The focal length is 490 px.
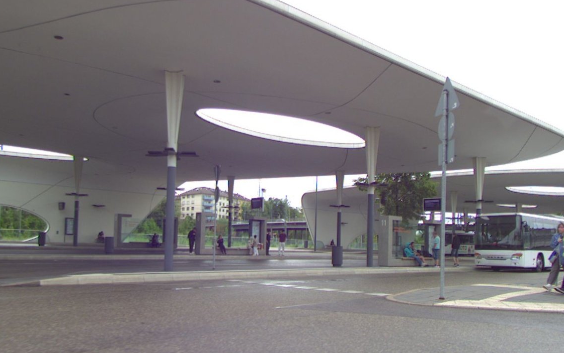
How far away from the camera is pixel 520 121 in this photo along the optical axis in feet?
86.8

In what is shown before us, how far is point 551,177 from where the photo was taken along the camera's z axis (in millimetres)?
45085

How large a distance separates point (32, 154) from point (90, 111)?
68.0ft

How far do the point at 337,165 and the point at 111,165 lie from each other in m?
18.7

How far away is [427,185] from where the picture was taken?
142ft

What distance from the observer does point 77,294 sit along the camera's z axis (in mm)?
9656

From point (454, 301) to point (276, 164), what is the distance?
2830 cm

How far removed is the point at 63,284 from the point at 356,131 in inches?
797

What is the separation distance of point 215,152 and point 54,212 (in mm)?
20314

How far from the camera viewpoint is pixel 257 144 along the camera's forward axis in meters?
32.2

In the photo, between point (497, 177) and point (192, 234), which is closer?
point (192, 234)

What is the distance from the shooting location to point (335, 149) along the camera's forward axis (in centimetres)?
3450

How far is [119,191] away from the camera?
48.1m

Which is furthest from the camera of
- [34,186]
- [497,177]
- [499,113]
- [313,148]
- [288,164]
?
[497,177]

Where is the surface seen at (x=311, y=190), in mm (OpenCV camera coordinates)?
(3662, 1780, 64629)

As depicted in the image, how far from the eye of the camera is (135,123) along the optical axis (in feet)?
81.5

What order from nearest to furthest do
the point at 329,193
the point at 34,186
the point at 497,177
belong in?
the point at 34,186 < the point at 497,177 < the point at 329,193

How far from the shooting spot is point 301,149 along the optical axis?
111ft

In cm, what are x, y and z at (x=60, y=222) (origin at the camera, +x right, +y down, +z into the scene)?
(-2065, 409, 4394)

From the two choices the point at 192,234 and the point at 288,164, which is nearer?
the point at 192,234

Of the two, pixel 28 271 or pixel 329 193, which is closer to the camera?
pixel 28 271

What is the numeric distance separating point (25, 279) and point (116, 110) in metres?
11.9

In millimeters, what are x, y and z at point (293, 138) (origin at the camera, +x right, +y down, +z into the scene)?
(688, -2320, 32421)
